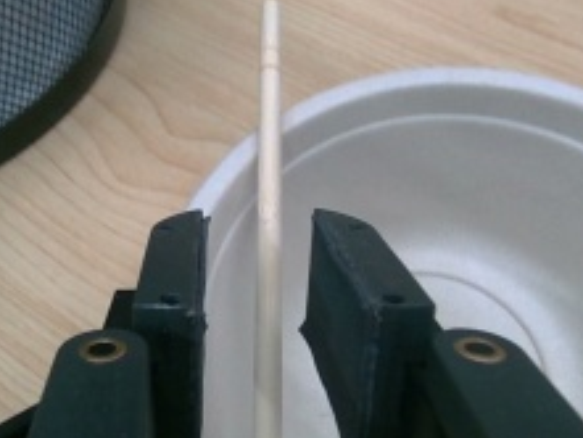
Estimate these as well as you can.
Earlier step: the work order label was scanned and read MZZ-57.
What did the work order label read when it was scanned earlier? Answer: The work order label read MZZ-57.
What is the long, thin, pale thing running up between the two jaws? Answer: A thin wooden stick
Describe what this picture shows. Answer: A dark two-jaw gripper is open around a thin pale stick, with a round dish and a dark mesh object on a wood-grain surface.
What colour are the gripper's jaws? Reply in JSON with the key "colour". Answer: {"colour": "black"}
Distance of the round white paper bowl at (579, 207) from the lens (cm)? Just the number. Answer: 15.9
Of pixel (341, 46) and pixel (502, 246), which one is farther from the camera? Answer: pixel (341, 46)
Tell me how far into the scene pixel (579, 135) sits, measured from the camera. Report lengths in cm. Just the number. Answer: 15.2
